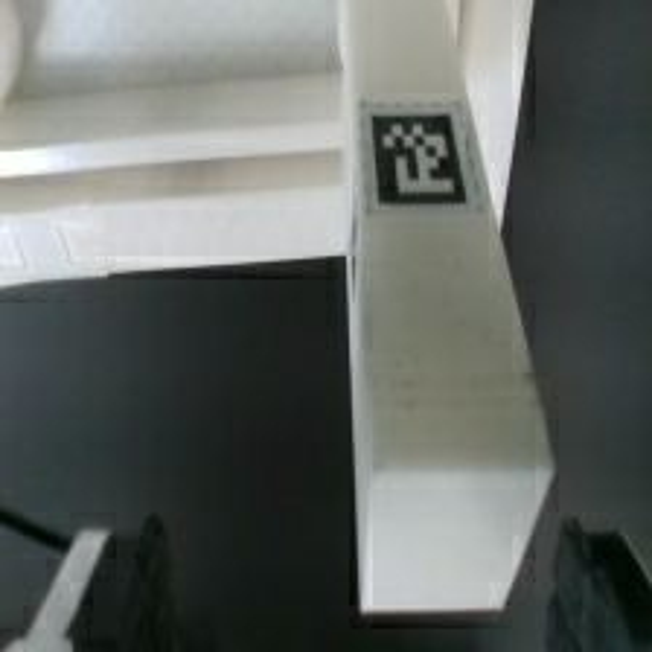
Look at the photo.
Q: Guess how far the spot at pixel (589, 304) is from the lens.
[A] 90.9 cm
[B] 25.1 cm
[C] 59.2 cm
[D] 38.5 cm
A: [B]
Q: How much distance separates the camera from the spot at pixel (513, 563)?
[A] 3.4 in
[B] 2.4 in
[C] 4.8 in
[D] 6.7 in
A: [A]
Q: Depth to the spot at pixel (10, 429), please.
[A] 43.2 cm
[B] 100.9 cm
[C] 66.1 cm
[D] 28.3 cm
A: [D]
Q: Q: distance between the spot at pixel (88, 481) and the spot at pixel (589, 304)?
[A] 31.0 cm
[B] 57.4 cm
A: [A]
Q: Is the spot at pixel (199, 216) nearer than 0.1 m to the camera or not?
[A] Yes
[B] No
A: [B]
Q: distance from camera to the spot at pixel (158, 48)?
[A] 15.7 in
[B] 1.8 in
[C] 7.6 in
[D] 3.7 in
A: [C]
